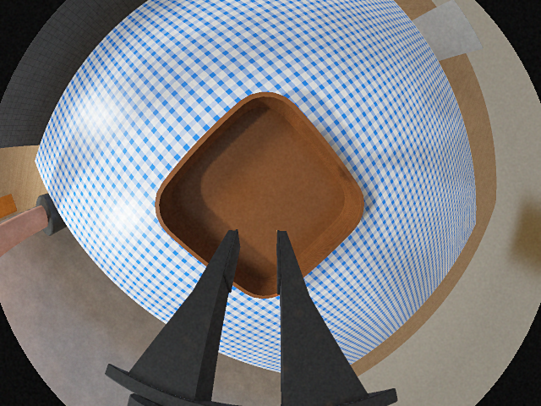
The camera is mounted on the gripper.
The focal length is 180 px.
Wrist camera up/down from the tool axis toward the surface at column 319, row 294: down
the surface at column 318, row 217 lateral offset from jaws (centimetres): right 7.5
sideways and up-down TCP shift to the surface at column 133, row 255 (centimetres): left 21.6; down 10.9
